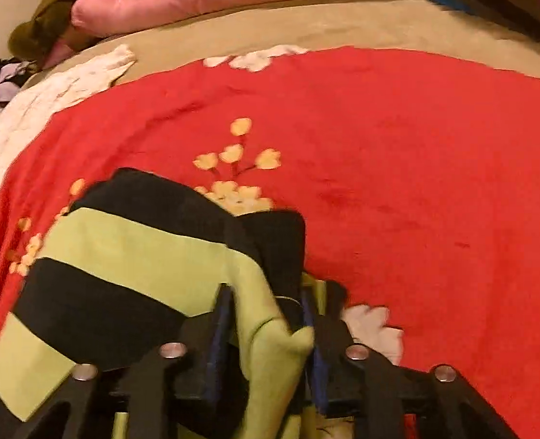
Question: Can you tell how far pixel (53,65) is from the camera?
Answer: approx. 27.9in

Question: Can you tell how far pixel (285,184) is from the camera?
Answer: approx. 7.7in

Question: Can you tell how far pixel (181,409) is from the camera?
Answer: approx. 2.5in

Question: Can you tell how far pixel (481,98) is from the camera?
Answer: approx. 7.8in

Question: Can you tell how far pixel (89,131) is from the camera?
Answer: approx. 11.7in

